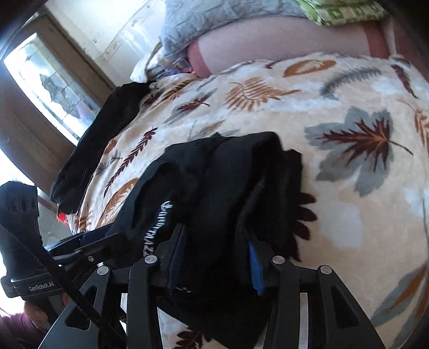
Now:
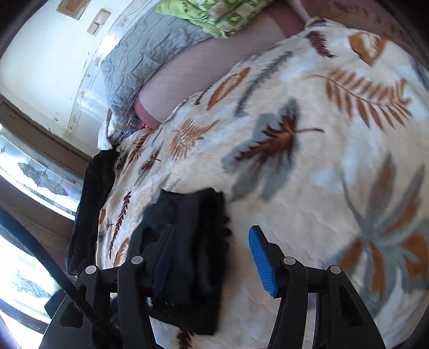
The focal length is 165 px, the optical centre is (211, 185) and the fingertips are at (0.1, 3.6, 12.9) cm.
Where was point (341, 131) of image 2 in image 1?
[424, 164]
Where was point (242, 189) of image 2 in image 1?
[333, 170]
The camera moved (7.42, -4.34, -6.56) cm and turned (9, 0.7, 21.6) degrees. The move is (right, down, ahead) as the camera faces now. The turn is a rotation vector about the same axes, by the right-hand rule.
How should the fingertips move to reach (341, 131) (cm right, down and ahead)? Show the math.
Same point in image 1: (424, 164)
Lens distortion: too large to triangulate
Depth ~ 13.4 cm
Right of the camera ~ 14.5 cm
Down from the camera ~ -6.0 cm
Offset = (right, down, depth) - fingertips = (14.5, -6.0, 13.4) - (0.1, 3.6, 12.9) = (14.4, -9.6, 0.5) cm
Would closing now pinch that exact spot? no
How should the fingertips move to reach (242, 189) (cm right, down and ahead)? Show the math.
Same point in image 1: (333, 170)
Lens distortion: too large to triangulate
Depth ~ 20.6 cm
Right of the camera = (x - centre x) * depth / focal length = (242 - 211) * 20.6 / 165 = 3.9 cm
Down from the camera = (y - centre y) * depth / focal length = (189 - 185) * 20.6 / 165 = 0.5 cm
Offset = (right, down, depth) - fingertips = (3.9, 0.5, 20.6) - (0.1, 3.6, 12.9) = (3.8, -3.1, 7.7) cm
Would closing now pinch that exact spot? no
